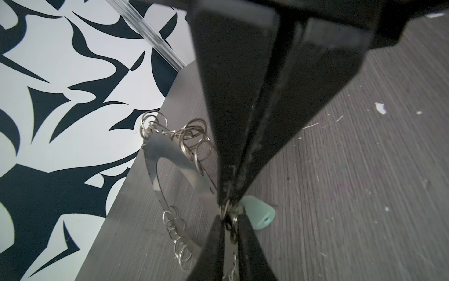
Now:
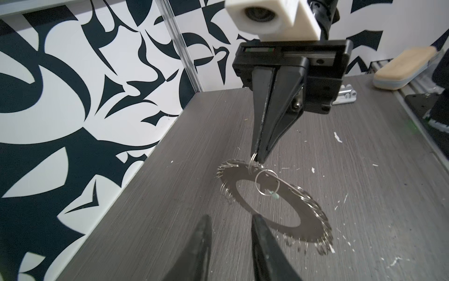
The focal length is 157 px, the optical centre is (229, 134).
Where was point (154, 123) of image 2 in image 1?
[131, 127]
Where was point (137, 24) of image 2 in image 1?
[57, 8]
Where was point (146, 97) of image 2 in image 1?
[107, 99]
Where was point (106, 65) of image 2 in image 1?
[26, 73]
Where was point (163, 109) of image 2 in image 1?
[138, 106]
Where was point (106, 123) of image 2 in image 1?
[53, 148]
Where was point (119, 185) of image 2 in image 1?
[103, 216]
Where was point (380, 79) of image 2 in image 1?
out of view
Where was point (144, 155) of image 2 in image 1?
[128, 169]
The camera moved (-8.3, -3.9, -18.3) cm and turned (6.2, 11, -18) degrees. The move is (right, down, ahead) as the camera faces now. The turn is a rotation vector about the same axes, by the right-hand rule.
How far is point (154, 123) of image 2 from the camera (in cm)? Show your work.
Same point in image 1: (131, 127)
Lens distortion: small
Corrected for the turn = (131, 127) rotated by (-6.2, -11, 18) degrees = (90, 105)
Parallax in x = 90 - 154 = -64 px
Pixels from centre = 90 - 229 = -139 px
Depth = (focal length × move right - pixels from centre × move ahead) / parallax = (157 × (-8.3) - (-139) × (-18.3)) / (-64) = (-1303.1 - 2543.7) / (-64) = -3846.8 / (-64) = 60.1 cm
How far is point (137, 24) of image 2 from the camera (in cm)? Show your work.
Same point in image 1: (57, 8)
Lens distortion: small, but non-square pixels can throw off triangulation
Depth by eye ≈ 53.6 cm
